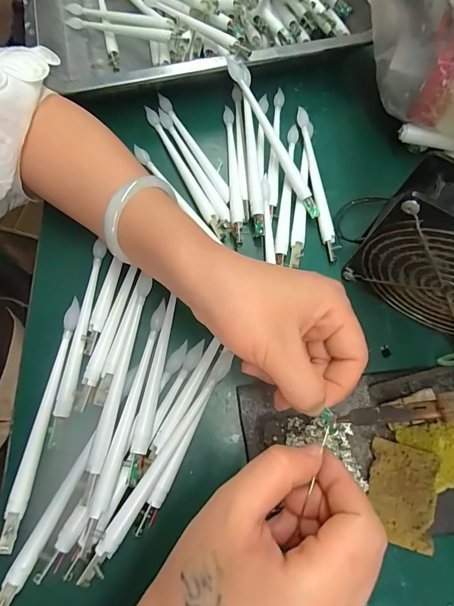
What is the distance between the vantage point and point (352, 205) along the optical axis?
0.327 meters

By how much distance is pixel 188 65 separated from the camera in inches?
12.23

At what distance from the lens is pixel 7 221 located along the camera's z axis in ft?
2.353

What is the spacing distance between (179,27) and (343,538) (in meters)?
0.411

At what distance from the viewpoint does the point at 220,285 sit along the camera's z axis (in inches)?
7.81

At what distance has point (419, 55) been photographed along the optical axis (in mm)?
274

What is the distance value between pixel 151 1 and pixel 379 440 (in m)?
0.448

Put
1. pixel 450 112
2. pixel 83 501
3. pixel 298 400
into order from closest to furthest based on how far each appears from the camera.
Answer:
pixel 298 400 < pixel 83 501 < pixel 450 112

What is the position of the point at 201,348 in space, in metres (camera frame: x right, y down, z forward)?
(-0.019, 0.032, 0.286)

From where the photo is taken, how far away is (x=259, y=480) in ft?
0.619

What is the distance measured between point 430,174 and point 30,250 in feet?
2.518

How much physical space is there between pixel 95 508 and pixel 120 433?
44mm

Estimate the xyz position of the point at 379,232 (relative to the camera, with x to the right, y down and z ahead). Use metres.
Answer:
(0.098, -0.047, 0.239)

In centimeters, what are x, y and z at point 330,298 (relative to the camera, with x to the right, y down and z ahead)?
(5.6, -0.4, 20.6)

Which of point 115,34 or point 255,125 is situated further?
point 115,34

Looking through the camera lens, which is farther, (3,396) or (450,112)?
(3,396)

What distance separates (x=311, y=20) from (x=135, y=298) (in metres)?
0.330

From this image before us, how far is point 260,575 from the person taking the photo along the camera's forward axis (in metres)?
0.162

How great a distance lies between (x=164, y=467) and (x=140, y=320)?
10.1cm

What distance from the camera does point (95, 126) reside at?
26.1cm

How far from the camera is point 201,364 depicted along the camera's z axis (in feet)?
0.926

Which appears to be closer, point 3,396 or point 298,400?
point 298,400

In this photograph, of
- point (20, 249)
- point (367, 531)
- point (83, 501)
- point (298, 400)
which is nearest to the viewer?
point (367, 531)
